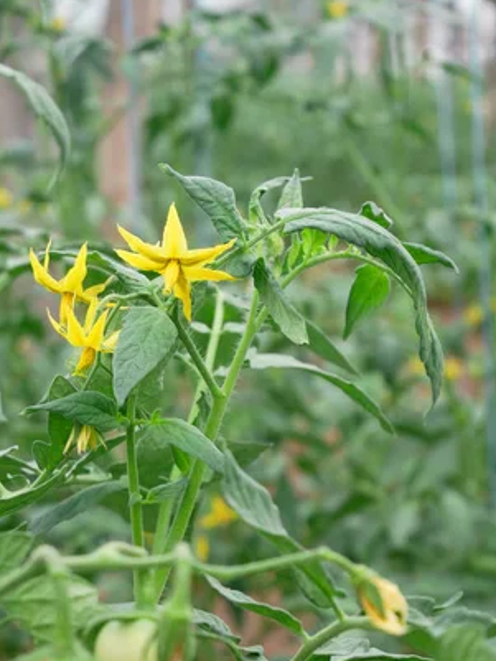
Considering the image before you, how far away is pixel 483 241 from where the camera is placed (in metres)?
1.83

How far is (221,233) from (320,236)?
63mm

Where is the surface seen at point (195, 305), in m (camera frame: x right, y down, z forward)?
(-0.03, -0.01, 0.61)

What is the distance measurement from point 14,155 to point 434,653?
149 centimetres

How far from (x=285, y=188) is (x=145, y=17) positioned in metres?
2.30

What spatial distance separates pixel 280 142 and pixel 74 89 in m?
7.06

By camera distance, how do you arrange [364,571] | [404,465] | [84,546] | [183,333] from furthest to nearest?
[404,465]
[84,546]
[183,333]
[364,571]

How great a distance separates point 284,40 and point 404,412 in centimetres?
55

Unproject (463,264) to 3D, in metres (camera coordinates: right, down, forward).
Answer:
(0.34, -0.10, 1.92)

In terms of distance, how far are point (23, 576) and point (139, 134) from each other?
8.87ft

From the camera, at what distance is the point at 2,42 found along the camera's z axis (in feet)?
6.09

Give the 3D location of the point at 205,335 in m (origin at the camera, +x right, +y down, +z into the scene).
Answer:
(-0.03, 0.00, 0.77)

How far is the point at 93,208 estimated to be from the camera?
175 centimetres

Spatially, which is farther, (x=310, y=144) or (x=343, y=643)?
(x=310, y=144)

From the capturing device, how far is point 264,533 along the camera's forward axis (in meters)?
0.46

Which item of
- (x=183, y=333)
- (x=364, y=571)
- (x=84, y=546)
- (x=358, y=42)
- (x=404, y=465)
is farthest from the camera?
(x=358, y=42)

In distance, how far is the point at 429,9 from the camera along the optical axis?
5.63ft

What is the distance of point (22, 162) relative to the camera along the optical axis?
6.38 ft

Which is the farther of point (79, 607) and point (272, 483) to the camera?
point (272, 483)

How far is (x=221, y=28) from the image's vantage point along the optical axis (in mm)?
1699

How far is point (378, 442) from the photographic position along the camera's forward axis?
75.4 inches

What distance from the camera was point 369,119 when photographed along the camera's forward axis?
193 cm
